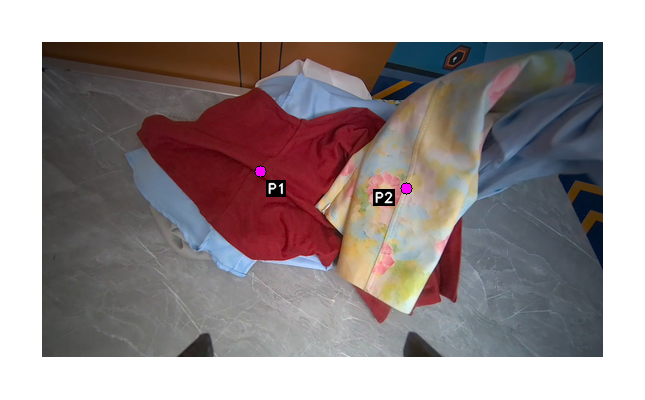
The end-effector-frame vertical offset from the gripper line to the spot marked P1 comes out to 1.0 in up.
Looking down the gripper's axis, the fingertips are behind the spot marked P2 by 7.0 in.
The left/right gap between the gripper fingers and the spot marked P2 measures 4.6 in to the right.
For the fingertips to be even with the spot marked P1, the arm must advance 8.3 in.
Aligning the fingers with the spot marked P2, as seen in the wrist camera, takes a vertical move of 0.5 in up.
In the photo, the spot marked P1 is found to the left of the gripper.
